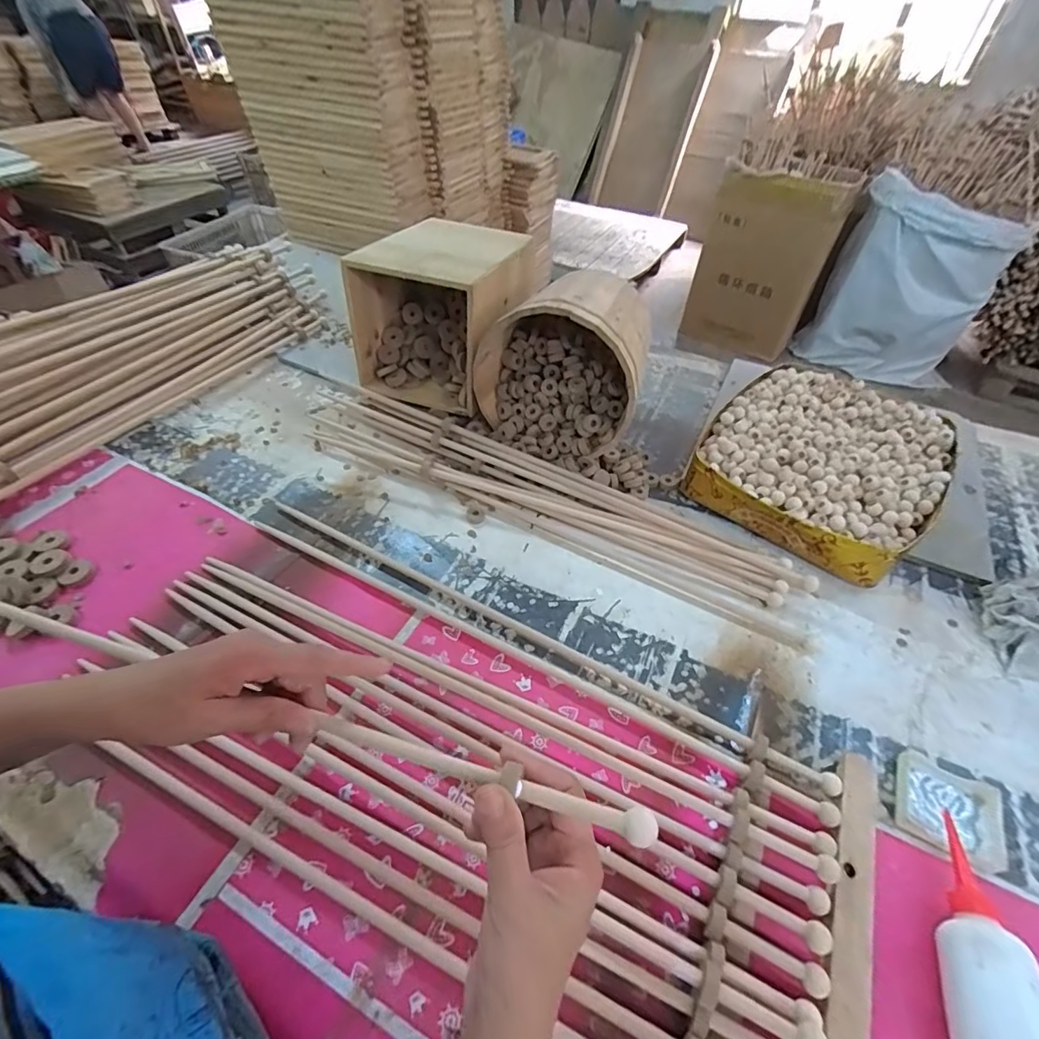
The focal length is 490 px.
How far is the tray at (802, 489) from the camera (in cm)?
71.5
